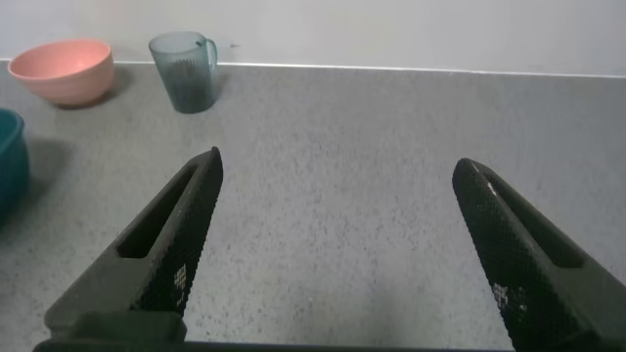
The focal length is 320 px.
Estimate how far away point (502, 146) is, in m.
0.494
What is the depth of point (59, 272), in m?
0.328
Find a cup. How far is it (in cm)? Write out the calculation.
Position in the image: (197, 55)
Edge pixels: (176, 32), (207, 109)
Span in the image = sqrt((207 - 176)^2 + (109 - 32)^2) = 83 px
Actual span: about 12.9 cm
Depth = focal length * actual span / span in the image = 320 * 12.9 / 83 = 49.7 cm
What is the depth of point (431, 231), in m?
0.377
